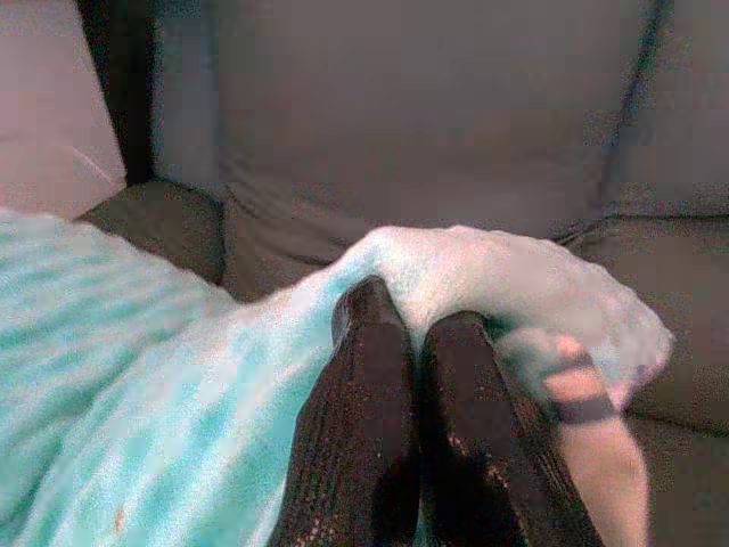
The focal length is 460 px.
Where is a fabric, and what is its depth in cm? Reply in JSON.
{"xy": [376, 113], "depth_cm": 53.3}
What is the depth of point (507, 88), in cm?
50.0
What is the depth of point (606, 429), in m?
0.082
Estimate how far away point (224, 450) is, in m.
0.096
